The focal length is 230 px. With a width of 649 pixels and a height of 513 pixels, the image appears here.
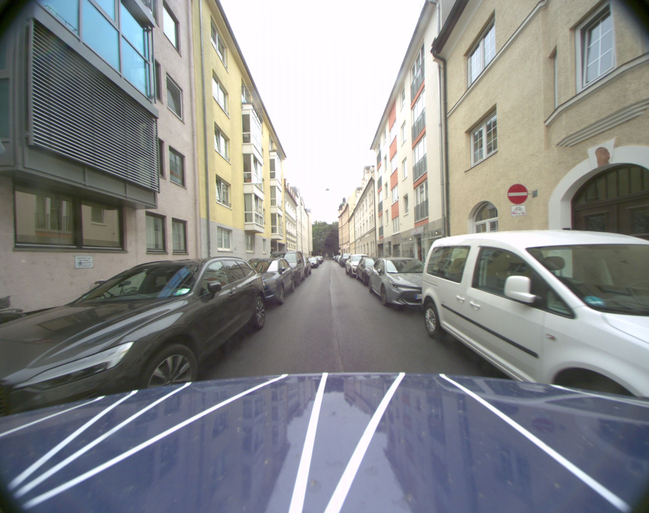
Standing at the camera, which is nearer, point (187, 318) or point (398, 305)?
point (187, 318)

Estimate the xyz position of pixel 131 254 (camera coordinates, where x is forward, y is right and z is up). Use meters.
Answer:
(6.69, -5.70, 0.15)

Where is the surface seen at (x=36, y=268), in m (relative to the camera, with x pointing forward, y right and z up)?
(4.52, -5.73, -0.19)

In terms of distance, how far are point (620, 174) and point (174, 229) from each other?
13.0 m

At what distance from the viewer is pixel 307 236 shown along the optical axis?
193 feet

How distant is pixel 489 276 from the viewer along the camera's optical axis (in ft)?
8.86

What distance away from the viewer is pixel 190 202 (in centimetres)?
954

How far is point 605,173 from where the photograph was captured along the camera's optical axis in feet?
15.8

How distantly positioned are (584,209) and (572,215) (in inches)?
11.9

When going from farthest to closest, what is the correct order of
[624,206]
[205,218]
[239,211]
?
[239,211], [205,218], [624,206]

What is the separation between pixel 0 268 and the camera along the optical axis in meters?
4.03

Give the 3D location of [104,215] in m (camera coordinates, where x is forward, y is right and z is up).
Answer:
(6.41, -6.22, 1.23)

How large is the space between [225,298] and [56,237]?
483cm

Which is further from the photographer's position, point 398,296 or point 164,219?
point 164,219

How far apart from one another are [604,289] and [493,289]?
1328mm

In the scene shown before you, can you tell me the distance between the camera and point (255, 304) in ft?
16.6

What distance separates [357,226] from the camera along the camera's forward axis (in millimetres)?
47504

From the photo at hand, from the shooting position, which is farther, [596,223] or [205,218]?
[205,218]

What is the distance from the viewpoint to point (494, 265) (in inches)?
105

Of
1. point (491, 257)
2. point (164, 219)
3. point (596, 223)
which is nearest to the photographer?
point (491, 257)

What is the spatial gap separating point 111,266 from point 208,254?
15.0 ft

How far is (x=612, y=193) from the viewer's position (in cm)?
579

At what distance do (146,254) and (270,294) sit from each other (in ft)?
14.0
